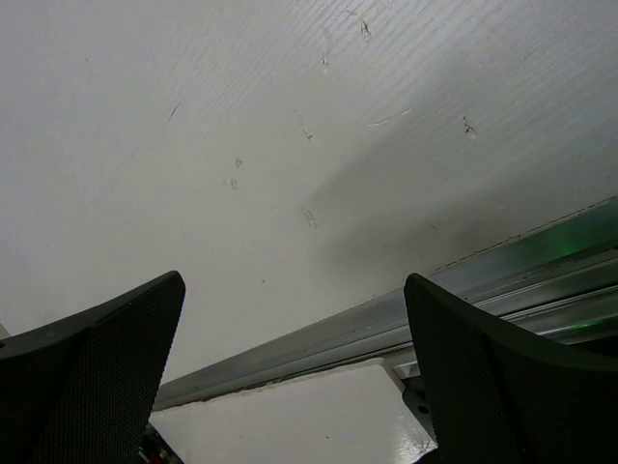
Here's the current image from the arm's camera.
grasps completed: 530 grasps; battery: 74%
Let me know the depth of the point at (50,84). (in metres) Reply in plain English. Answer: Seen from the camera, the point at (50,84) lies at a depth of 0.264 m.
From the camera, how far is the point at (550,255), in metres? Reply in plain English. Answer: In this image, the depth of the point at (550,255) is roughly 0.151 m.
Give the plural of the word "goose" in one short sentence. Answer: The plural of "goose" is "geese".
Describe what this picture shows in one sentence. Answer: Two dark, textured gripper fingers reach in from the bottom of the view toward a scuffed, pale flat surface edged by a grooved metal strip, with another pale surface below it.
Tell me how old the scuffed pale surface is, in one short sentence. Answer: I can't tell its age from a photo.
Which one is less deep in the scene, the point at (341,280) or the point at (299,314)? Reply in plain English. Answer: When the point at (341,280) and the point at (299,314) are compared by distance to the camera, the closer is the point at (341,280).
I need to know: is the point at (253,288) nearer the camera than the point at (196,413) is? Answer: yes
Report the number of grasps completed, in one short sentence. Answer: 530 grasps have been completed.
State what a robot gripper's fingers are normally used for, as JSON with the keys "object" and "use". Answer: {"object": "gripper fingers", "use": "grasping and holding objects"}
